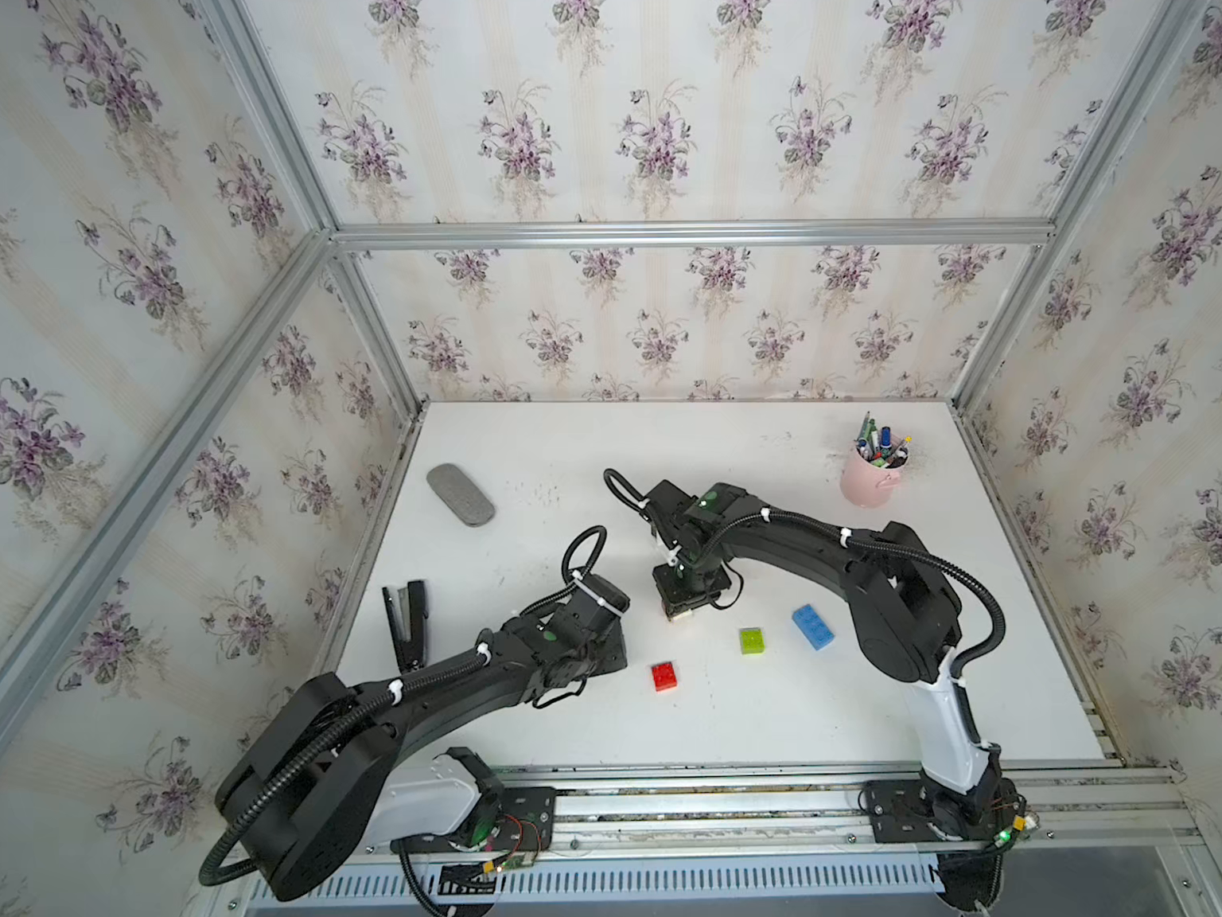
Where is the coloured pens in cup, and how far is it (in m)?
(875, 444), 1.027 m
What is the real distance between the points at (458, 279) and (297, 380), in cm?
31.6
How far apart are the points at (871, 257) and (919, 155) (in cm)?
17.5
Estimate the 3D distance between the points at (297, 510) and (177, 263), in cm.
37.9
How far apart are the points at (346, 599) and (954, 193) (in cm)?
121.4
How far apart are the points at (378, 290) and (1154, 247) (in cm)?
122.3
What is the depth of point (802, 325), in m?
1.14
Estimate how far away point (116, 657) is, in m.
0.60
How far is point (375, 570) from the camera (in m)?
0.97
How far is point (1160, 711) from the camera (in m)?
0.80
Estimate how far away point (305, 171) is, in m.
0.86
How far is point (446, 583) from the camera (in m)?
0.94
